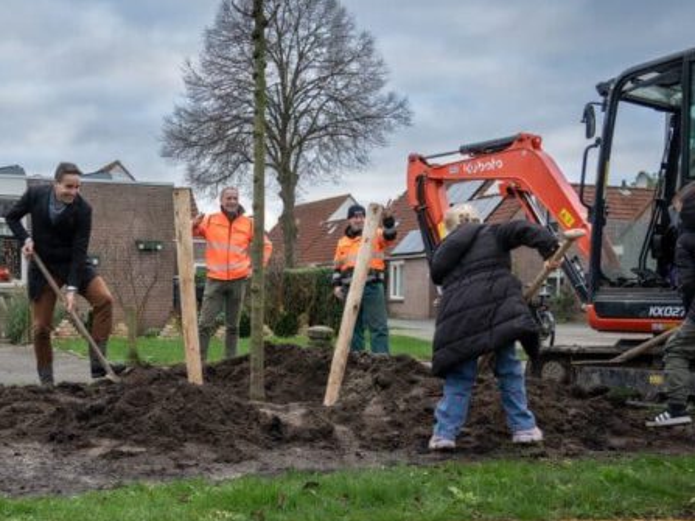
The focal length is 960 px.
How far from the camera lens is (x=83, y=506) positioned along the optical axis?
4550 millimetres

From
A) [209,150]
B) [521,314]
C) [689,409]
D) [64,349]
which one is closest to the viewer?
[521,314]

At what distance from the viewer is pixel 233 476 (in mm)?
5421

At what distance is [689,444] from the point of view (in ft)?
21.9

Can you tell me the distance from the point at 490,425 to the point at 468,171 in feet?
15.0

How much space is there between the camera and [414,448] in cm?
637

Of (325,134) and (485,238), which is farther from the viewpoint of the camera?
(325,134)

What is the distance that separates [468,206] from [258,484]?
8.57 feet

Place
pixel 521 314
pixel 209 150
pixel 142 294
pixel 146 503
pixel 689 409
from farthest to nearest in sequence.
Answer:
pixel 209 150
pixel 142 294
pixel 689 409
pixel 521 314
pixel 146 503

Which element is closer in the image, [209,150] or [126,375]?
[126,375]

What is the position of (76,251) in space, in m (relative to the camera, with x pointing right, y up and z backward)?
(-2.41, 0.08, -8.61)

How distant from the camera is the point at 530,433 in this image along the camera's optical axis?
20.7 feet

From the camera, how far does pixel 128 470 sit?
18.3ft

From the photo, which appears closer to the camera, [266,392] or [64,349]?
[266,392]

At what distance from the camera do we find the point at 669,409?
7242 mm

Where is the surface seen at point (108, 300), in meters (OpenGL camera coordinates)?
(-2.21, -0.37, -8.89)

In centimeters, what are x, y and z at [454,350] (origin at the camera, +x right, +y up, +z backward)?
(68, -57, -605)

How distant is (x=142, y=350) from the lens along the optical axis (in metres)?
16.1

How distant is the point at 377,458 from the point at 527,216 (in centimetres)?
519

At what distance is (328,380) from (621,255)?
3.19 metres

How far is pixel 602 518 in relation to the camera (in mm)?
4627

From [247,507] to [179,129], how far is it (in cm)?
3006

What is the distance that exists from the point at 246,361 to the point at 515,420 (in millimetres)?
3775
